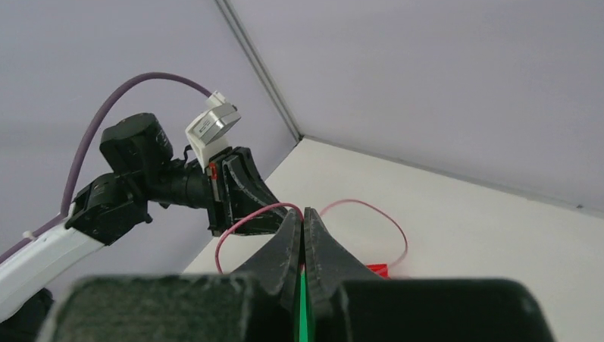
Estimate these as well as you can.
When you look at this picture and think about how far things are from the camera, which would you say is nearer, the surface at (37, 109) or the surface at (240, 39)?
Answer: the surface at (37, 109)
Could you check which is nearer to the camera, the surface at (72, 37) or the surface at (59, 224)?
Answer: the surface at (59, 224)
Is it the case that the surface at (20, 111) is closer to the camera than the surface at (264, 336)? (yes/no)
Answer: no
Give the depth of the surface at (85, 12) relative to the camera. Give it in m.
Answer: ~0.711 metres
